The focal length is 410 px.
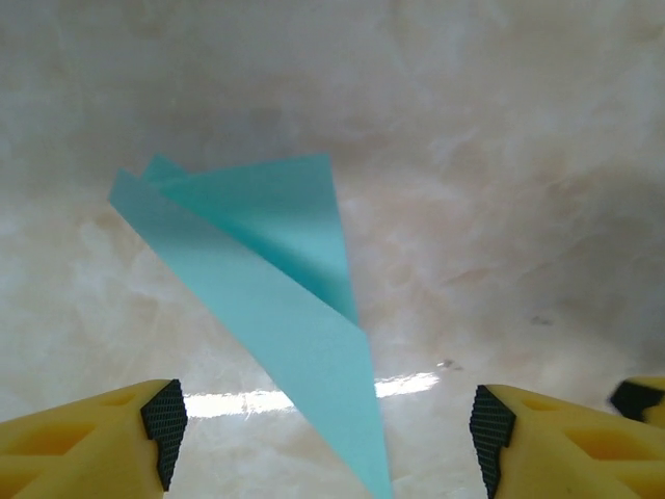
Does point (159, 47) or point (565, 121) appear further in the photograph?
point (565, 121)

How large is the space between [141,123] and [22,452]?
0.130 meters

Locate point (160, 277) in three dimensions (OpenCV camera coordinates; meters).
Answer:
(-0.069, 0.010, 0.171)

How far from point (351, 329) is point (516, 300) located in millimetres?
89

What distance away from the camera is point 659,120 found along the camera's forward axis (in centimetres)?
20.8

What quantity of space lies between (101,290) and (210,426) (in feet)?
0.255

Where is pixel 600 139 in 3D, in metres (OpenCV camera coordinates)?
(0.137, -0.057, 0.202)

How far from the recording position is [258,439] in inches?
7.55

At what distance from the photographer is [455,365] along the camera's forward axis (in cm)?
20.7

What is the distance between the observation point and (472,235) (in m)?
0.197

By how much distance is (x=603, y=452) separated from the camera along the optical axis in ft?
0.234

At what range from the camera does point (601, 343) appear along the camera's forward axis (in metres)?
0.223

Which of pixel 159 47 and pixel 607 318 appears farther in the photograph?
pixel 607 318

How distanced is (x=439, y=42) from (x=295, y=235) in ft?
0.348

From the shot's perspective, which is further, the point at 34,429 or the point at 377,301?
the point at 377,301

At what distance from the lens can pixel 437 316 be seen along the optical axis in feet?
0.657

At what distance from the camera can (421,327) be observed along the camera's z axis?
199 millimetres
